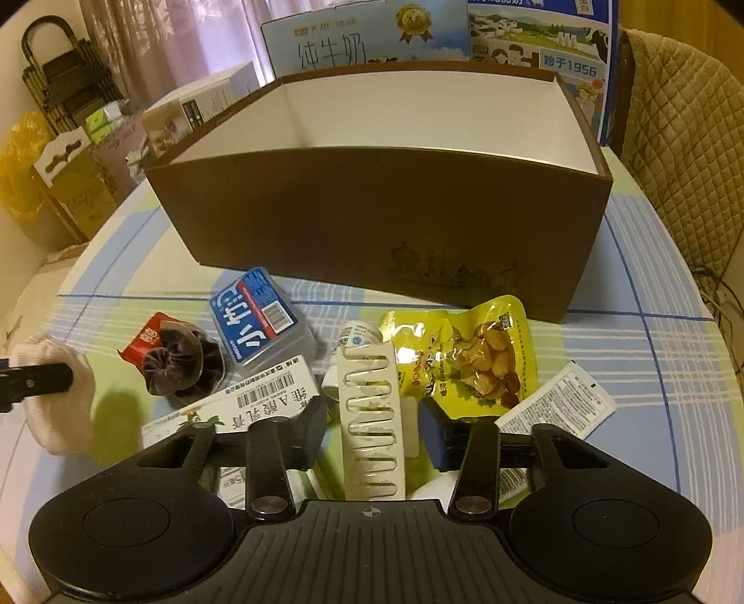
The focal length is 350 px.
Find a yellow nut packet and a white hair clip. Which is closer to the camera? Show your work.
Yellow nut packet: at (470, 353), depth ≈ 20.0 cm
White hair clip: at (370, 418), depth ≈ 13.3 cm
Comparison: 13.3 < 20.0
Closer to the camera: white hair clip
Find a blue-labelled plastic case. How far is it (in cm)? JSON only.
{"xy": [258, 318], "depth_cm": 22.6}
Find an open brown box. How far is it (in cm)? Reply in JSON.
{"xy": [372, 223], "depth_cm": 20.9}
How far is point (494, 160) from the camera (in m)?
0.15
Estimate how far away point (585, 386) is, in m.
0.19
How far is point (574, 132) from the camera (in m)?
0.20
